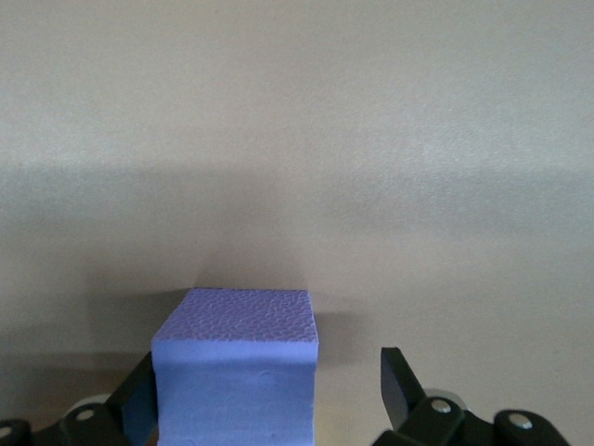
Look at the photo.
the purple block above/below tool axis (wrist cam): up: 0.8 in
the purple block lateral offset: left: 0.5 in
